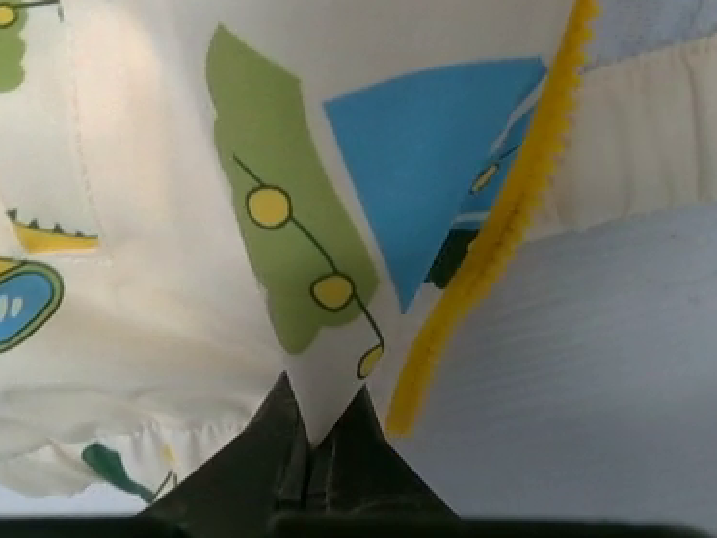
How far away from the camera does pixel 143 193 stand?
14.0cm

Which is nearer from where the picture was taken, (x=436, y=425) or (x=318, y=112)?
(x=318, y=112)

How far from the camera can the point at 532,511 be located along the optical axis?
172mm

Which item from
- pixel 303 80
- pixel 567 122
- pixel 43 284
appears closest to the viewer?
pixel 303 80

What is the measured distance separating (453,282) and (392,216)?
0.039m

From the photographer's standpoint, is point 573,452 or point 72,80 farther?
point 573,452

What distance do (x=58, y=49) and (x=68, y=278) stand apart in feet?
0.140

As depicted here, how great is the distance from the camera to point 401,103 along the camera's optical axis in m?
0.106

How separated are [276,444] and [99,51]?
7.8 cm

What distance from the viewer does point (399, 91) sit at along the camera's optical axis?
0.346 ft

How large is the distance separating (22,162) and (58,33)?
26 millimetres

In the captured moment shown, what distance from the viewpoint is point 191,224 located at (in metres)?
0.138

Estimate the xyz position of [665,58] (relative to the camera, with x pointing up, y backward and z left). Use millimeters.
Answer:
(33, -122, -49)

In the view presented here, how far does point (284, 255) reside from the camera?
111 mm

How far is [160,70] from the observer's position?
131 mm

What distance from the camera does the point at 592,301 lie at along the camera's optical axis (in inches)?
5.73

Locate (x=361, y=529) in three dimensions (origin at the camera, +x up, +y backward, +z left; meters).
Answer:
(-0.012, -0.034, 0.000)

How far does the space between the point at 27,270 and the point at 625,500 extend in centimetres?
13.6

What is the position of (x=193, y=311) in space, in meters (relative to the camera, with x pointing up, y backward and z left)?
(-0.008, -0.143, 0.031)

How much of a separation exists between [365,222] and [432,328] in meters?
0.049

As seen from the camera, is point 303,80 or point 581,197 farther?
point 581,197

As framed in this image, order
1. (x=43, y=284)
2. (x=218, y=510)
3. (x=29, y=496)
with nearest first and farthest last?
1. (x=218, y=510)
2. (x=43, y=284)
3. (x=29, y=496)

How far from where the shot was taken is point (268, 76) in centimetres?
10.6
